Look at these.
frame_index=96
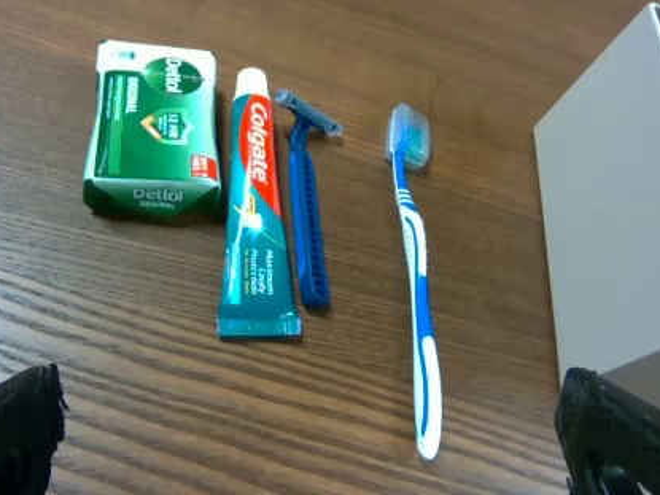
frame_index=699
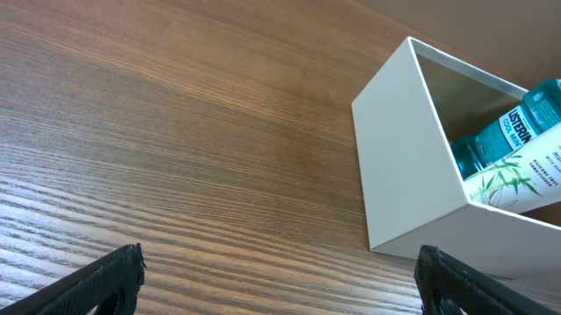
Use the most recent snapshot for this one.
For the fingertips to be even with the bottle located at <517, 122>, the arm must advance 0.213 meters.
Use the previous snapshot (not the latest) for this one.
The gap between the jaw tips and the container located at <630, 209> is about 0.200 meters.
